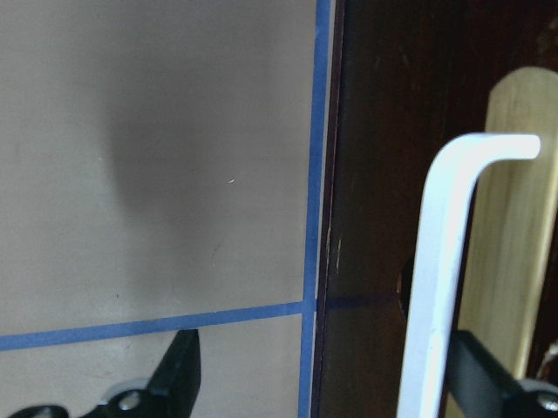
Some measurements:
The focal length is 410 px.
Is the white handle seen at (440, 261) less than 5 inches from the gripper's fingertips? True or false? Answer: true
